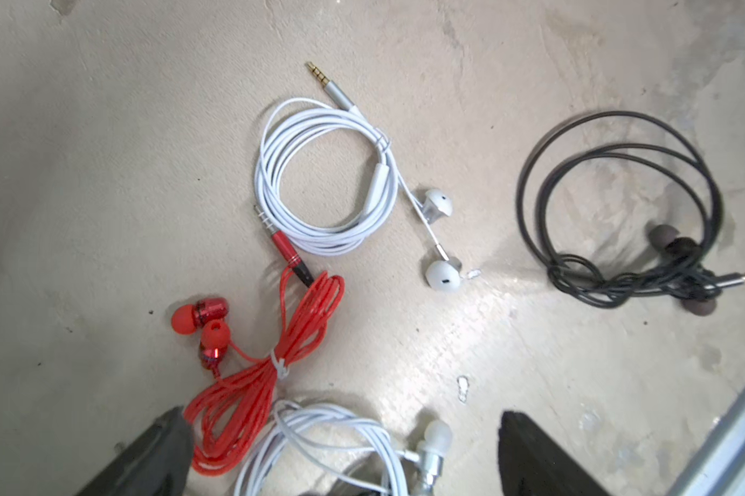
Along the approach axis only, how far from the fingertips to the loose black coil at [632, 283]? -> The fingertips would come level with the loose black coil at [632, 283] after a forward move of 82 mm.
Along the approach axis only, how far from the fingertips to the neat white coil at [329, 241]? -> The fingertips would come level with the neat white coil at [329, 241] after a forward move of 80 mm.
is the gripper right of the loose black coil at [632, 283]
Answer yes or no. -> no
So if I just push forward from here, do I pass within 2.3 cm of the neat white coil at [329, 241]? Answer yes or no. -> yes
